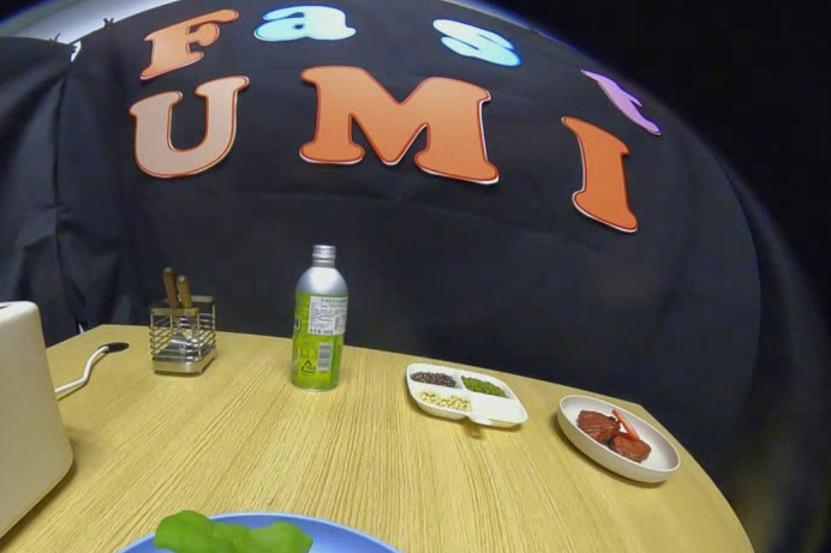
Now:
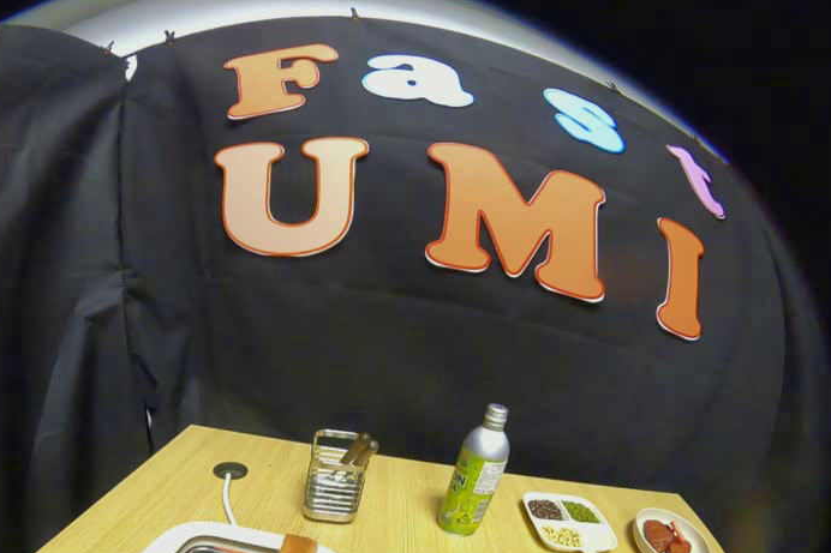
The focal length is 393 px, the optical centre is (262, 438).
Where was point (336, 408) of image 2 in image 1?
[241, 303]
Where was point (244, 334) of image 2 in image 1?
[156, 248]
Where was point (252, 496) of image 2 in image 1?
[118, 361]
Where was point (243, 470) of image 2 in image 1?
[123, 347]
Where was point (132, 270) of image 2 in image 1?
[64, 206]
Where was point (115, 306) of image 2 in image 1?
[49, 236]
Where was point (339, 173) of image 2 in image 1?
[223, 104]
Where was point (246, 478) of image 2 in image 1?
[123, 351]
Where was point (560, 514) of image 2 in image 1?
[453, 384]
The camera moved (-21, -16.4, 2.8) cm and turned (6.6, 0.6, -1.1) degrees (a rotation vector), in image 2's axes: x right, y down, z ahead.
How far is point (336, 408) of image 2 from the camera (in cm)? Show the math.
Same point in image 1: (241, 303)
Lens distortion: too large to triangulate
Depth by eye: about 80.6 cm
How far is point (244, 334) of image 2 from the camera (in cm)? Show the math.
Same point in image 1: (156, 248)
Lens distortion: too large to triangulate
Depth by eye: about 82.6 cm
